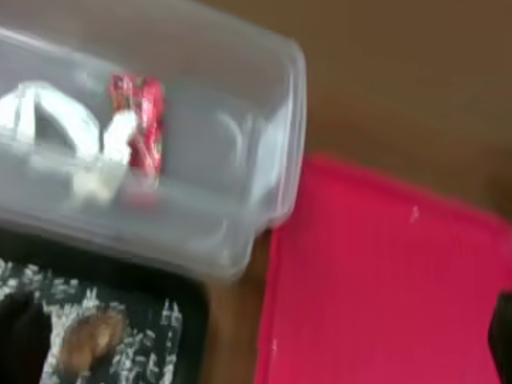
Give the along-axis distance from the fingertip plane to the brown scrap at (91, 337). (Unit: m) Roughly is fine.
0.14m

Is the black tub at (175, 319) leftward or rightward of the gripper?
left

How far in front of the end effector tip, along its axis, is the black tub at (175, 319) (m)? Roughly is fine.
0.17m

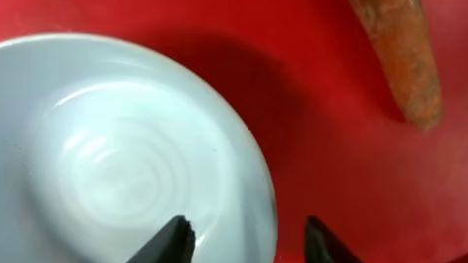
Give the along-axis distance from the fingertip plane to the small pale blue bowl at (81, 167). (Unit: m) Roughly is fine.
0.03m

Is the small pale blue bowl at (81, 167) leftward or rightward of the gripper?
left

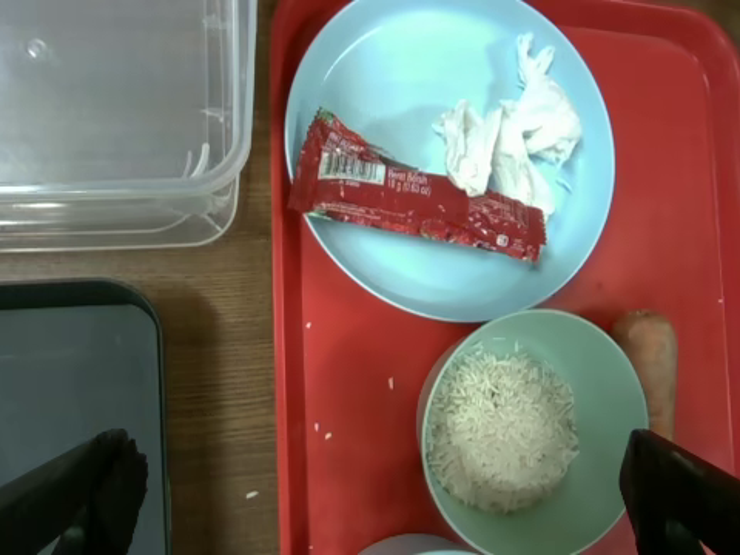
Give the along-axis distance from the fingertip plane to the carrot at (648, 363). (Unit: m) Roughly is fine.
0.15m

Is the rice at (504, 429) leftward or rightward of the gripper?
right

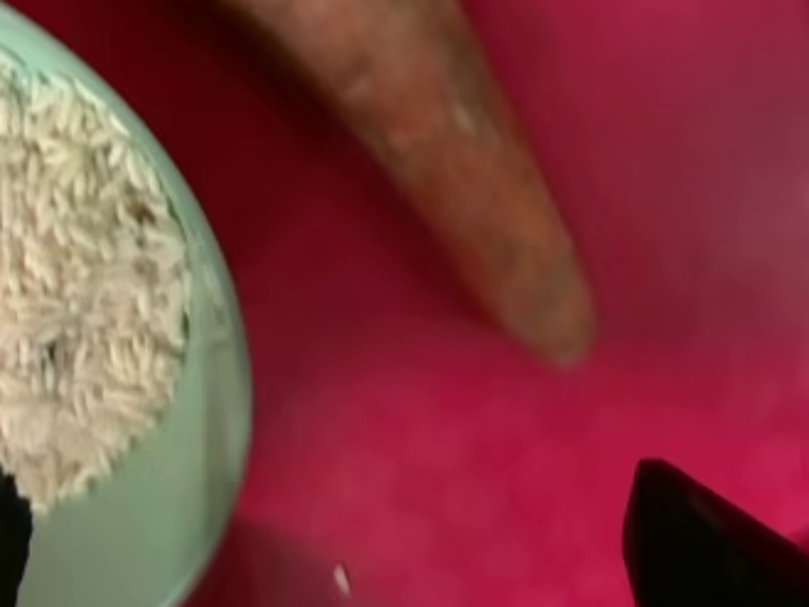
Give the along-axis distance from the fingertip plane to the orange carrot at (350, 47). (Unit: m) Roughly is fine.
0.04m

